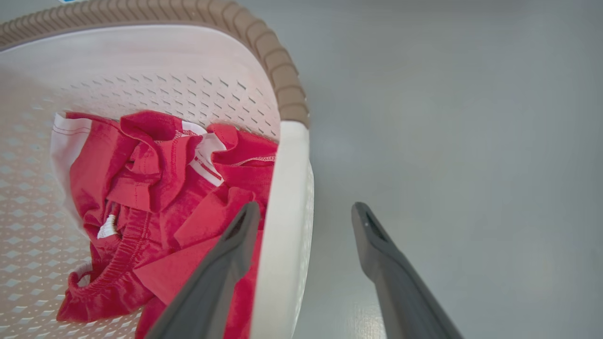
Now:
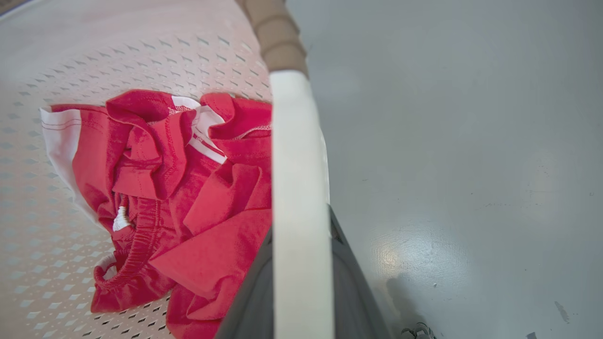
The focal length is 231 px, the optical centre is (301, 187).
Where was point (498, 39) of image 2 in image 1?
[540, 185]
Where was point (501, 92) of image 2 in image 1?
[550, 282]
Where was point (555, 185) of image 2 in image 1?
out of view
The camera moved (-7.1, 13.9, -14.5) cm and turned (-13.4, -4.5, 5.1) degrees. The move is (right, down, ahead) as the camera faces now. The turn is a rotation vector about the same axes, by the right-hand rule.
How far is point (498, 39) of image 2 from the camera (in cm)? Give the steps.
Same point in image 1: (540, 185)
Lens distortion: too large to triangulate
Depth ≈ 28.4 cm
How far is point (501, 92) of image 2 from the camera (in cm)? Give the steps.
Same point in image 1: (550, 282)
Lens distortion: too large to triangulate
Depth ≈ 29.0 cm
